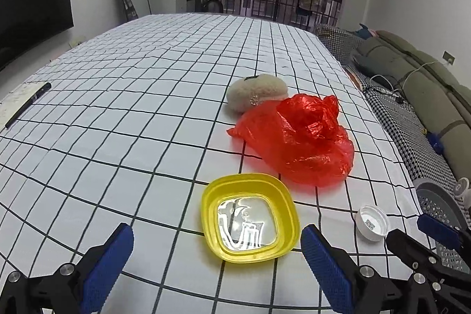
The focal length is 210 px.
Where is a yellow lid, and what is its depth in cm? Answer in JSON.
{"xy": [249, 213], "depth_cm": 17.4}
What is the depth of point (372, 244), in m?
0.15
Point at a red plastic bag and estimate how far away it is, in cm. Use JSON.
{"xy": [297, 135], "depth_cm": 16.9}
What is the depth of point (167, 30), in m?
0.59
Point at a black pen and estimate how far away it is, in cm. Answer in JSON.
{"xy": [47, 86], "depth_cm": 31.8}
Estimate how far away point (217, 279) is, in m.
0.14
